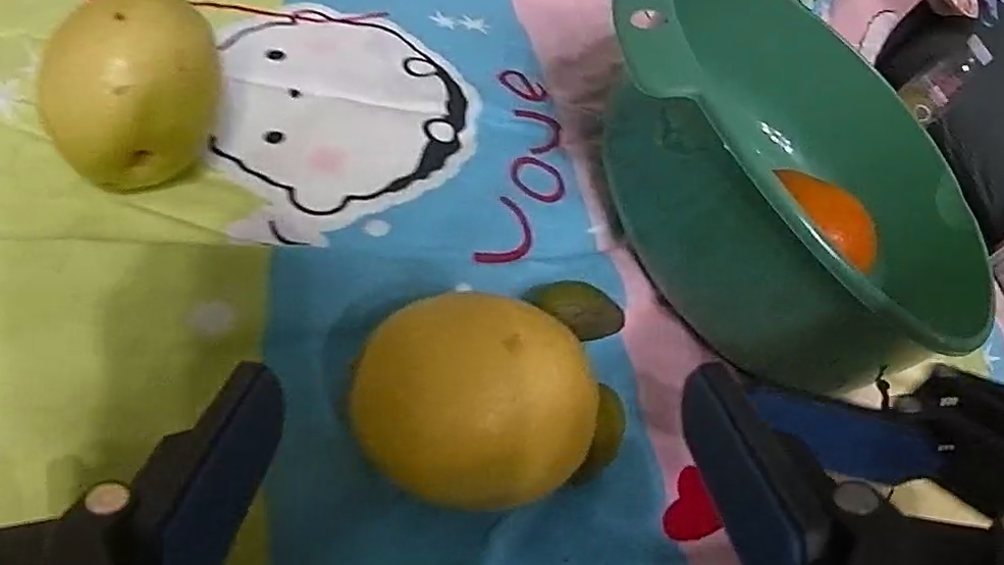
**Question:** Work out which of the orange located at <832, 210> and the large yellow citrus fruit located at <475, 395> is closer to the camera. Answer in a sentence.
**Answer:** Out of the orange located at <832, 210> and the large yellow citrus fruit located at <475, 395>, closest to the camera is the large yellow citrus fruit.

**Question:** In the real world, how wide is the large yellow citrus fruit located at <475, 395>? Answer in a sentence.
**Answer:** The large yellow citrus fruit located at <475, 395> measures 0.054 metres across.

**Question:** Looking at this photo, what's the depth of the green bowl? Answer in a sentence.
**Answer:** The green bowl sits 0.314 metres from the camera.

